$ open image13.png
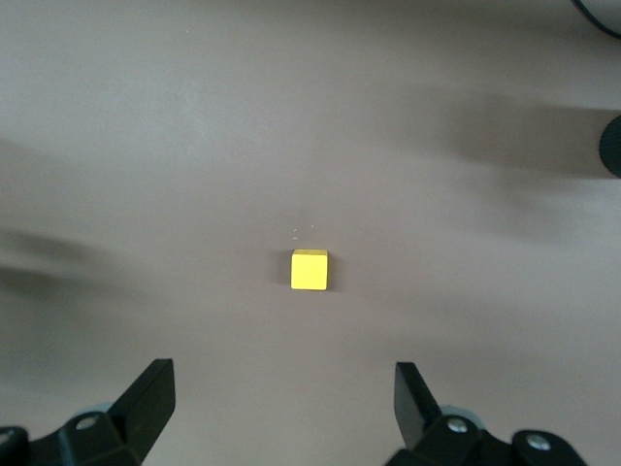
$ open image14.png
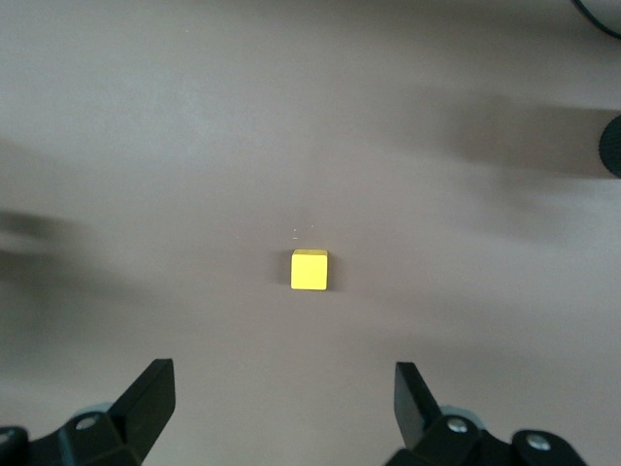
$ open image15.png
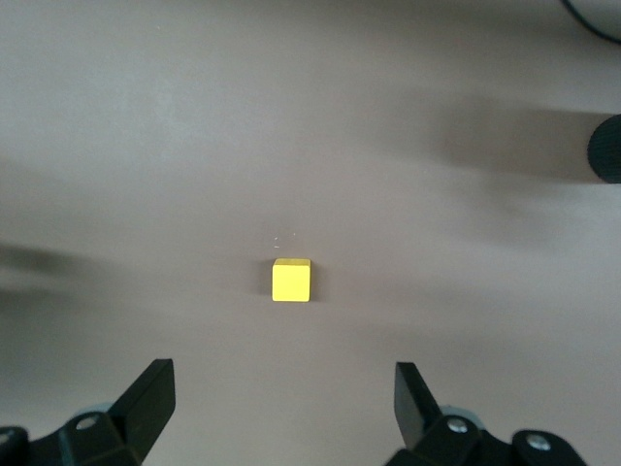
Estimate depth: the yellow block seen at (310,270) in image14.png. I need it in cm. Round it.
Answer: 53 cm.
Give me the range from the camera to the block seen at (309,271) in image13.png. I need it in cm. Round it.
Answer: 53 cm.
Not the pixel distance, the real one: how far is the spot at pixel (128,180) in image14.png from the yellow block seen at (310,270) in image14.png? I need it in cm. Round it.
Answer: 31 cm.
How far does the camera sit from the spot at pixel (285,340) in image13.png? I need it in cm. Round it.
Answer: 59 cm.
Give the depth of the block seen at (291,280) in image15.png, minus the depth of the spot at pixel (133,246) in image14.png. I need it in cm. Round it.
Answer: -8 cm.
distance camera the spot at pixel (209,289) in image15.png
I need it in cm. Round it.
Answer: 55 cm.
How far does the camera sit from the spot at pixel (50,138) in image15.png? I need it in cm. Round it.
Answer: 53 cm.
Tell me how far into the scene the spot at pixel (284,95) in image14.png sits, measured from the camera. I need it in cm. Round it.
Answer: 54 cm.
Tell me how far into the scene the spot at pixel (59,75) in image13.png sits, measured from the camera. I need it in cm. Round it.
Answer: 56 cm.
